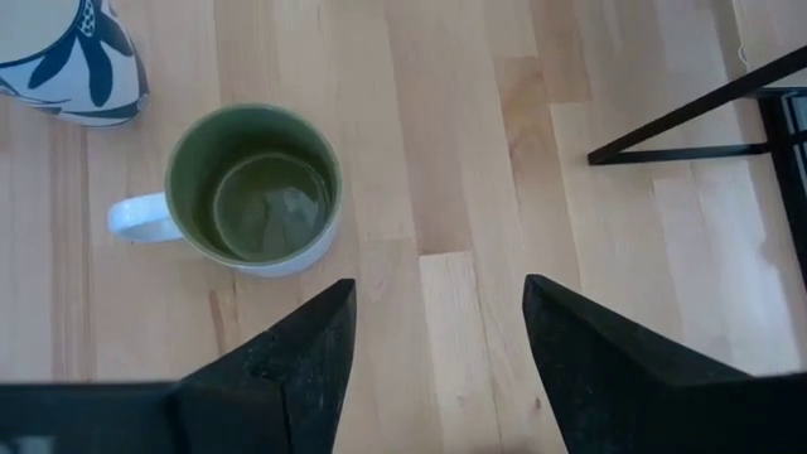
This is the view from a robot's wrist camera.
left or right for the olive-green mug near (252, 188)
Left
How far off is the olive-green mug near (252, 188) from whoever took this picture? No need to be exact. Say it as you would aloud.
Thirty-one centimetres
